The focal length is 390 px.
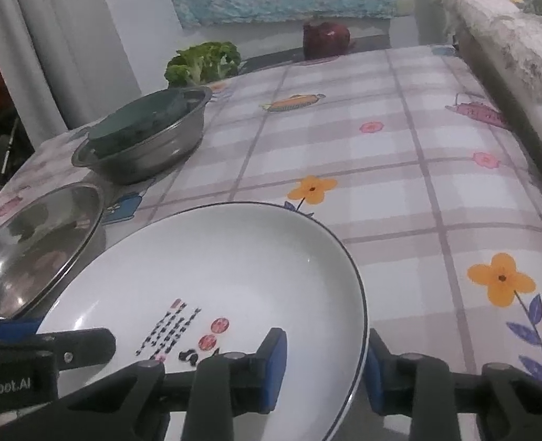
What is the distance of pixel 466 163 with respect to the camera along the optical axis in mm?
255

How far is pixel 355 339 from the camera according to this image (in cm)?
13.0

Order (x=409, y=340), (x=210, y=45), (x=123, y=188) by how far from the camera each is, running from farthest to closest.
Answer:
(x=210, y=45) → (x=123, y=188) → (x=409, y=340)

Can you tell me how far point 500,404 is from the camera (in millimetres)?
62

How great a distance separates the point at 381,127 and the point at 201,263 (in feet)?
0.675

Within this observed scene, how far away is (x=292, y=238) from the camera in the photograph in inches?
7.27

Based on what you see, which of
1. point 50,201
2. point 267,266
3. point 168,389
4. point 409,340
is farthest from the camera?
point 50,201

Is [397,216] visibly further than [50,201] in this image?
No

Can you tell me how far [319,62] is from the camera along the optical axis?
1.827 ft

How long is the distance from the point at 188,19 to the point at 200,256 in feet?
7.588

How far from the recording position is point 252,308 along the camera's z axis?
183 millimetres

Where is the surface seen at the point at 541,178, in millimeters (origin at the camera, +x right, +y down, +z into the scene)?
(201, -35, 244)

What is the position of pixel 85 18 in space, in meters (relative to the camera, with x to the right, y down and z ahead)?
(-0.924, -0.982, 1.574)

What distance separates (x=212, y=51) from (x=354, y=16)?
1458 mm

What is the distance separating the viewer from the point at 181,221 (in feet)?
0.717

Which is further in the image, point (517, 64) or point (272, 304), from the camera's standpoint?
point (517, 64)

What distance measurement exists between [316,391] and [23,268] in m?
0.316

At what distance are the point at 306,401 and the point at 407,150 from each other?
0.217 metres

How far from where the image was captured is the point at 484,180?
0.237m

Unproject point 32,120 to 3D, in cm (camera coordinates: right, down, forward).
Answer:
(-113.1, -47.8, 156.1)

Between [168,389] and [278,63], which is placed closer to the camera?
[168,389]

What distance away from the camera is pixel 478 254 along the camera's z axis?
187 mm

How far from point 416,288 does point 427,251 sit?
0.027 m
